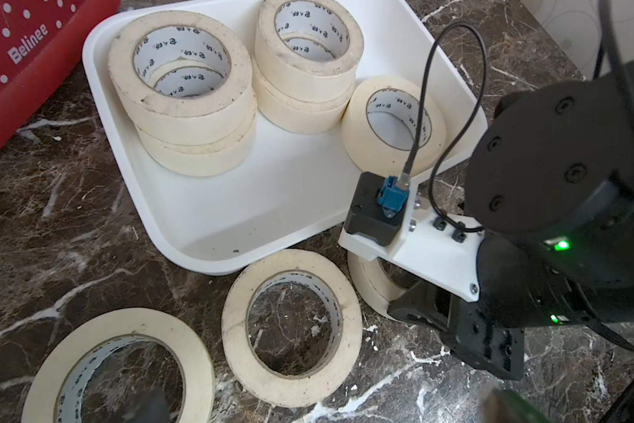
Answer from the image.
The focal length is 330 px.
Input: Relative to the point where the closed fingertips meet, find the position of the art tape roll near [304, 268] along the camera axes x right, y up, z backward. Give the answer in cm.
Output: (-1.9, 0.9, -19.5)
